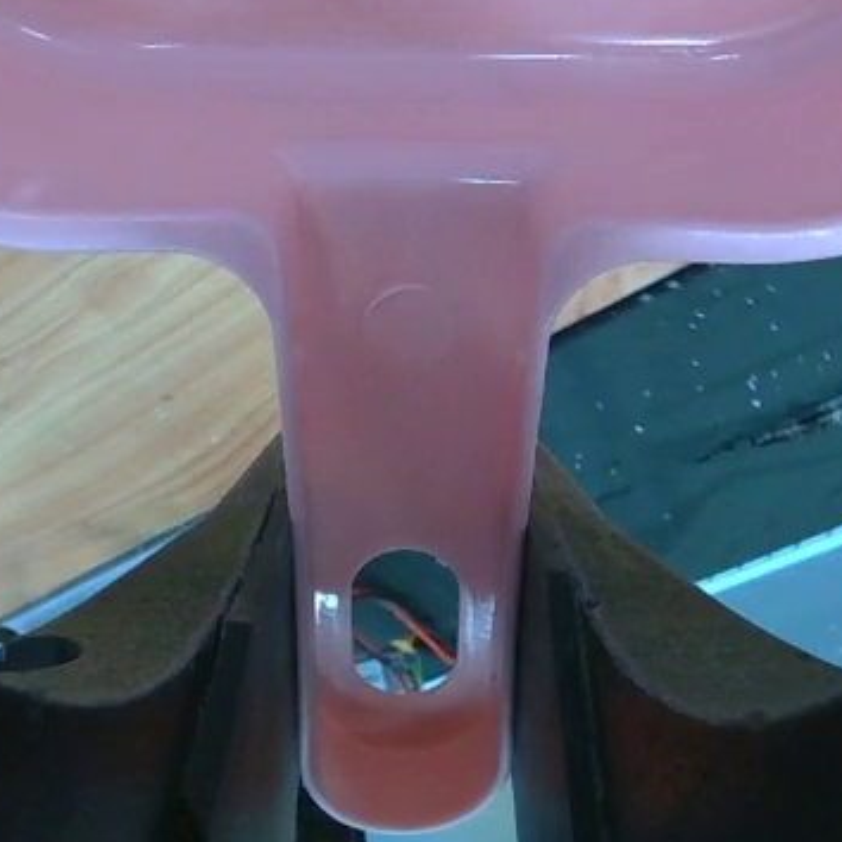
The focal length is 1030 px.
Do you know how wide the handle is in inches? 1.0
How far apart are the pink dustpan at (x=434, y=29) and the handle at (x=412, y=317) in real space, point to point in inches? 1.5
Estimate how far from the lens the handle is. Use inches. 4.1
